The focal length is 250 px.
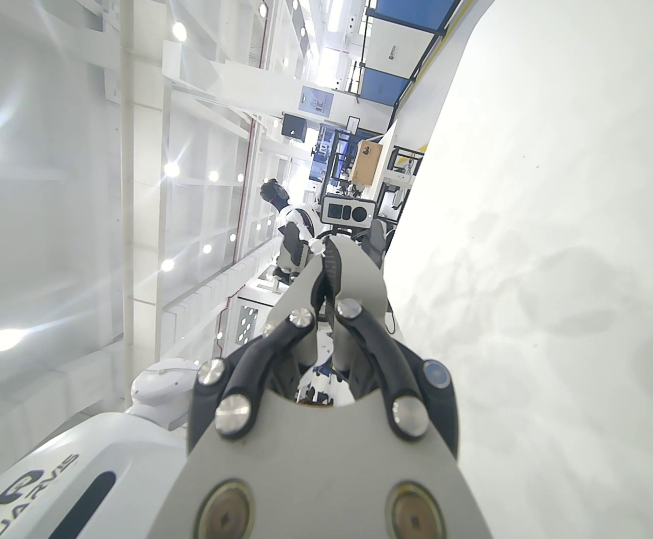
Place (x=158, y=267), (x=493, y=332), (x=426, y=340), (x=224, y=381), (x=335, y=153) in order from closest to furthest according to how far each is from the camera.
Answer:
1. (x=224, y=381)
2. (x=493, y=332)
3. (x=426, y=340)
4. (x=335, y=153)
5. (x=158, y=267)

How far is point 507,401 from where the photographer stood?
179 millimetres

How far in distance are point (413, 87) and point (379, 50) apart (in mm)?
736

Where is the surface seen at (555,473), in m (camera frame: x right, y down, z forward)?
(0.134, 0.129, 0.136)

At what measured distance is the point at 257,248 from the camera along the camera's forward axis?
613.4cm

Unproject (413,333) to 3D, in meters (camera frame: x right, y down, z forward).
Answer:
(0.133, 0.120, 0.366)

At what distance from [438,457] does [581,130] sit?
0.852 feet

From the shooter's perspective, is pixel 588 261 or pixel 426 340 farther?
pixel 426 340

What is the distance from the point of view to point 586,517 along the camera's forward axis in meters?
0.116

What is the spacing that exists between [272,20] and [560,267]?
617.2cm

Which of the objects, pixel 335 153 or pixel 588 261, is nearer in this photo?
pixel 588 261

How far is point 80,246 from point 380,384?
4.099 metres

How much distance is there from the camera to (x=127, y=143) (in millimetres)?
2859

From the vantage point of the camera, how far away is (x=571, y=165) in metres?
0.182

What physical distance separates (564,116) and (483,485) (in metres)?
0.311

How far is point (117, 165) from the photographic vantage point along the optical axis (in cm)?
294.8

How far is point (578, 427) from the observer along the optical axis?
0.132 metres

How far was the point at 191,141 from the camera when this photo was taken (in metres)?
3.832

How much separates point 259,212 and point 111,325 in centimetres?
368.5

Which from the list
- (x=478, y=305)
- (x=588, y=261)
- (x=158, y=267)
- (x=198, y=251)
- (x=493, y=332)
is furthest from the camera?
(x=198, y=251)

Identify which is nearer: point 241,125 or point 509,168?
point 509,168

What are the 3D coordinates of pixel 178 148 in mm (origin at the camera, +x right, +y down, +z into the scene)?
(-2425, -1749, 3632)

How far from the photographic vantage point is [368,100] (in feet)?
14.545
